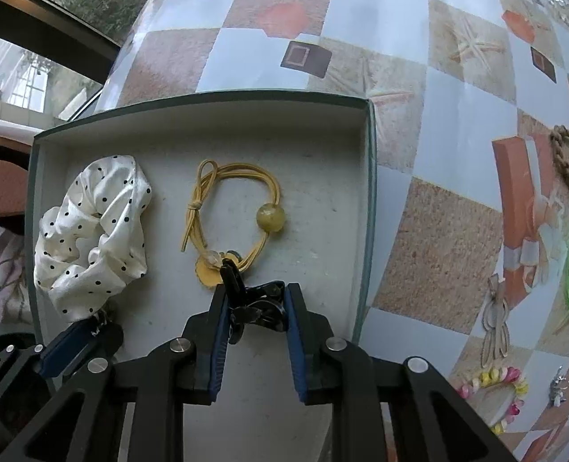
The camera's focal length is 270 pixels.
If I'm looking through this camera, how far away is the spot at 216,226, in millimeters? 134 mm
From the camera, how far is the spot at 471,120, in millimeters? 113 mm
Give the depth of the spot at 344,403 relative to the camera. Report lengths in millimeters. 54 mm
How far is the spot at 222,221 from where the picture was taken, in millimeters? 134 mm
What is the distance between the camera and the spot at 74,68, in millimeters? 399 mm
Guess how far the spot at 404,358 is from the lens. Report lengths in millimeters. 124 mm
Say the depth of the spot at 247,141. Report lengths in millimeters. 128 mm
